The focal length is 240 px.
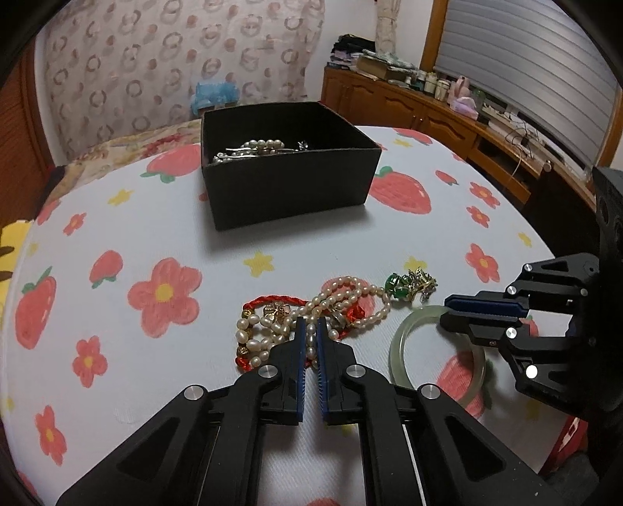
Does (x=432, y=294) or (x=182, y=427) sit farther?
(x=432, y=294)

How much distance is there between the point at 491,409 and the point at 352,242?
0.160 meters

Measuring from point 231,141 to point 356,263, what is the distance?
18.5 centimetres

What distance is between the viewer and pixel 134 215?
170 millimetres

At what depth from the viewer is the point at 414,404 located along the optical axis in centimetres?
6.5

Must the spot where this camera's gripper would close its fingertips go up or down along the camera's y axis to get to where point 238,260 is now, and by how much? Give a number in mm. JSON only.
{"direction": "up", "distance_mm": 38}

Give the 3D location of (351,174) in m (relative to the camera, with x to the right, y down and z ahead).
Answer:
(0.030, -0.068, 0.169)

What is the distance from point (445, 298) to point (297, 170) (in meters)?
0.137

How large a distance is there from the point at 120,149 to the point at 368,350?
1.317 m

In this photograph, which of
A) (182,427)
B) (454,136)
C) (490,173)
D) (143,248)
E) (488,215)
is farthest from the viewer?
(454,136)

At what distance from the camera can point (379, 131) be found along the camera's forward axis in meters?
0.334

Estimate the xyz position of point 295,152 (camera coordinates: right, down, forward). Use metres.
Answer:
(-0.010, -0.070, 0.138)

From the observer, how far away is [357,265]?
0.162 metres

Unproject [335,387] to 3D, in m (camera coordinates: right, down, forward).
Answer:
(0.008, 0.042, 0.074)

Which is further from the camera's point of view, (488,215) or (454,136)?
(454,136)

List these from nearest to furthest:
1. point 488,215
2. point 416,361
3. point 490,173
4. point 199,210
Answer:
point 416,361, point 199,210, point 488,215, point 490,173

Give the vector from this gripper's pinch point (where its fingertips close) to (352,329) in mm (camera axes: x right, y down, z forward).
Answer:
(24, 3, 3)

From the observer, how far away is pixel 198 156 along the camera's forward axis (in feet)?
0.770

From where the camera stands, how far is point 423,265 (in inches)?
6.67

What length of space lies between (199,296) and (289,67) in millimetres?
2149

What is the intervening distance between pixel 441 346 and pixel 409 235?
9.5 cm

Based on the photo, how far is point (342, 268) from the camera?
159mm

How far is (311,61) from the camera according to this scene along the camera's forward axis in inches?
60.81

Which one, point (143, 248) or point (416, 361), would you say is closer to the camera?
point (416, 361)

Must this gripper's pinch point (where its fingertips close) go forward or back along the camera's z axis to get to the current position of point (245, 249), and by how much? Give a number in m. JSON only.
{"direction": "forward", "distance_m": 0.029}

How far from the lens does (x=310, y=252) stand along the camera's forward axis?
0.165 m

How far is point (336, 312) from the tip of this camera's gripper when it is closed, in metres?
0.016
